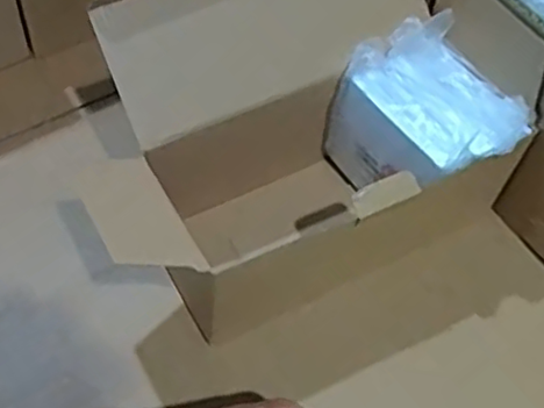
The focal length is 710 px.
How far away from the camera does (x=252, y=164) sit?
0.490 m

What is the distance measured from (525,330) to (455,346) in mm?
45

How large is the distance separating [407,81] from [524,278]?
158 mm

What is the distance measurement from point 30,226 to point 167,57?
0.542 feet

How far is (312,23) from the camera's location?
18.95 inches

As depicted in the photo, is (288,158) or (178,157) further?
(288,158)

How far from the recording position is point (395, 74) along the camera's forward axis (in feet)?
1.432

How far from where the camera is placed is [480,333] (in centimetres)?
47.6

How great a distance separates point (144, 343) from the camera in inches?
17.79

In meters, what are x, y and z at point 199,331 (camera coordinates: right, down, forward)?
(-0.048, 0.081, 0.458)

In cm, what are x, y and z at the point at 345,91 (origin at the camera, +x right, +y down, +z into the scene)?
(4.6, -7.4, 46.8)

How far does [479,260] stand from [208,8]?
9.68 inches

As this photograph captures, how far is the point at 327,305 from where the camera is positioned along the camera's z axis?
1.560 feet

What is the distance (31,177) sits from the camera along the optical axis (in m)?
0.507

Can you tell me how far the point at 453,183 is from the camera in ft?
1.783

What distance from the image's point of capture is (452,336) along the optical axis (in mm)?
473

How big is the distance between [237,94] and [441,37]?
0.132 m

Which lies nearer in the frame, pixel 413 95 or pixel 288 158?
pixel 413 95

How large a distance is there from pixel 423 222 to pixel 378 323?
84 mm

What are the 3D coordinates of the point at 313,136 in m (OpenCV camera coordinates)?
(0.027, -0.048, 0.504)
